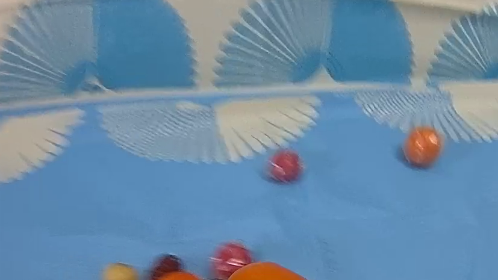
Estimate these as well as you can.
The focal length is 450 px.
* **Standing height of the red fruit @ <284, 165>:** 2.0 cm
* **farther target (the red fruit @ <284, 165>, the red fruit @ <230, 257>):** the red fruit @ <284, 165>
